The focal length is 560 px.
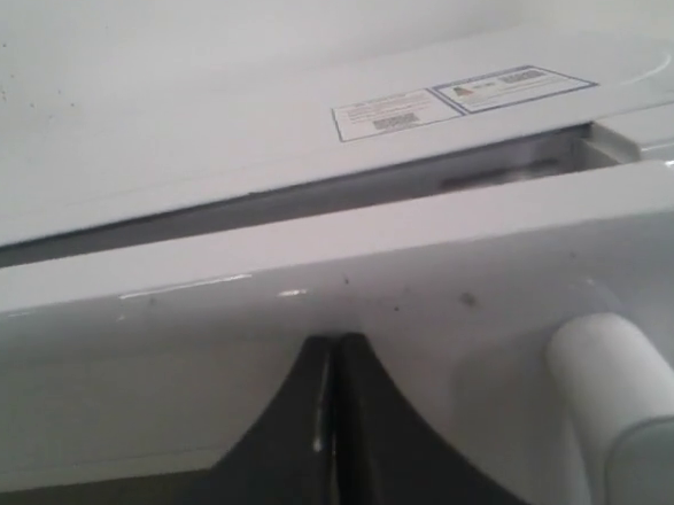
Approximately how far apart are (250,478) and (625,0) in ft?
1.615

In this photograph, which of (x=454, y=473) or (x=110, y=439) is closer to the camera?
(x=454, y=473)

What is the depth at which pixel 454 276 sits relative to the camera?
0.113 metres

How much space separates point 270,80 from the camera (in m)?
0.436

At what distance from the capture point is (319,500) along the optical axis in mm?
65

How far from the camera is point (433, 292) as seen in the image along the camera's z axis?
0.376 ft

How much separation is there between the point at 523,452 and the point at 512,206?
0.180 feet

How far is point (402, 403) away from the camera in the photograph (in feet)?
0.293

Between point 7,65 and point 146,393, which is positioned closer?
point 146,393

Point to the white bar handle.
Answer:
(620,398)

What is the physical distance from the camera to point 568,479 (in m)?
0.130

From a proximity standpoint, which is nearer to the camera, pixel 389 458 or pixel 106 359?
pixel 389 458

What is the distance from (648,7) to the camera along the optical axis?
441 millimetres

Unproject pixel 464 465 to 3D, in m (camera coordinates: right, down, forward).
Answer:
(0.016, 0.027, 0.073)

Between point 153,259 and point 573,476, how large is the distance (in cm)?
10.6

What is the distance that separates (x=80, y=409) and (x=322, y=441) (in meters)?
0.075

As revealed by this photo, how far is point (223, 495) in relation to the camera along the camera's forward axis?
0.212 feet

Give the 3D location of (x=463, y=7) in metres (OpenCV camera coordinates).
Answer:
(0.098, -0.191, 0.435)
